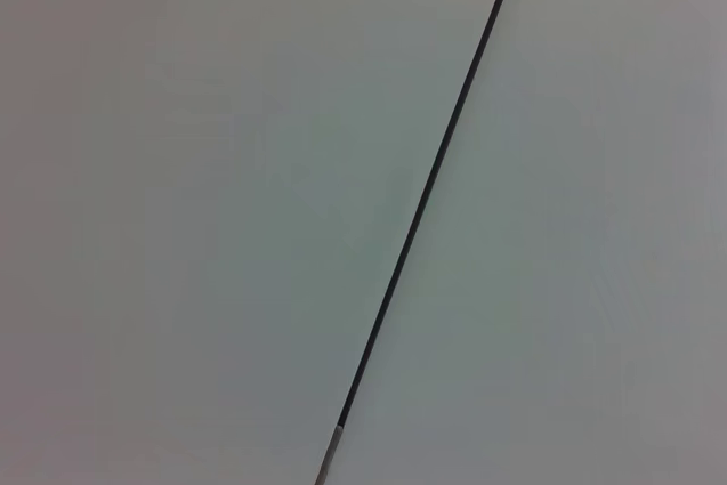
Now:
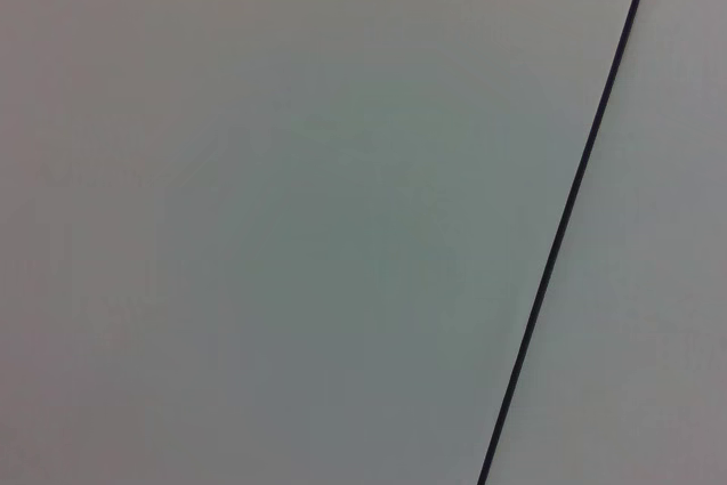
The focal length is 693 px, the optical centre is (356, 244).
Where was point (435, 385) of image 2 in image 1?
[322, 267]
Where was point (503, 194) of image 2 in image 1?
[401, 77]
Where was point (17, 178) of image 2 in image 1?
out of view
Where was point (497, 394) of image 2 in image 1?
[381, 278]
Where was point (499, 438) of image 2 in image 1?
[381, 321]
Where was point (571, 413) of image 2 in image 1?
[450, 297]
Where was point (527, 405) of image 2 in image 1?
[410, 289]
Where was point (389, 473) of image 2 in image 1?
[271, 353]
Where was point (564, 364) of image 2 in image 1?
[447, 251]
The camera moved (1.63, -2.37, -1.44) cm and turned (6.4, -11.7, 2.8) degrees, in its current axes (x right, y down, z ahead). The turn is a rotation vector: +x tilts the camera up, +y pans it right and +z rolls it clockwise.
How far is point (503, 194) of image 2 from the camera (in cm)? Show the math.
Match in image 1: (401, 77)
Lens distortion: small
Without the rotation = (401, 77) rotated by (-6.4, 11.7, -2.8) degrees = (538, 148)
Shift in y = 148 - 194 = -46 px
Pixels from centre = 148 - 244 = -96 px
Depth = (focal length * move down - pixels from centre * move ahead) / shift = (693 * (-2.37) - (-96) * (-1.44)) / (-46) = (-1642.41 - 138.24) / (-46) = -1780.65 / (-46) = 38.7 cm
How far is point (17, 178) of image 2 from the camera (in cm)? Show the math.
Match in image 1: out of view, so can't triangulate
Depth ~ 36.2 cm
